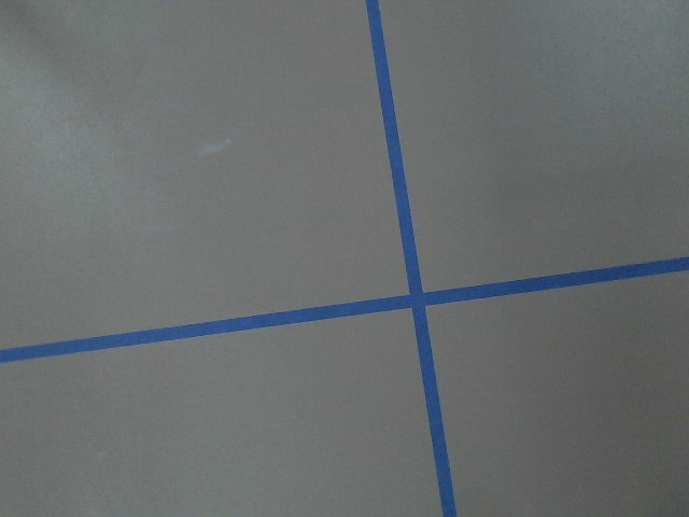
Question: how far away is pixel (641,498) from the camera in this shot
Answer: Somewhere near 35.8 cm.

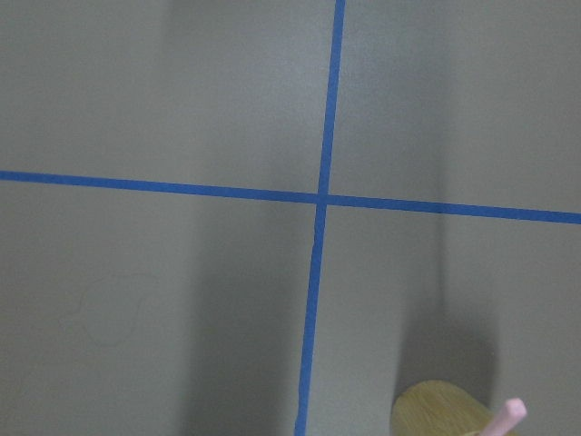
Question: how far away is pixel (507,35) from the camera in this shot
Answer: Somewhere near 41.7 cm.

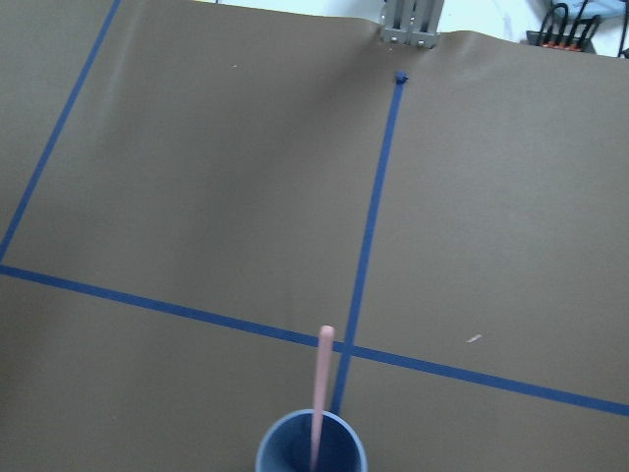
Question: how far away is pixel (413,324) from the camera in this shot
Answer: Somewhere near 45.5 cm.

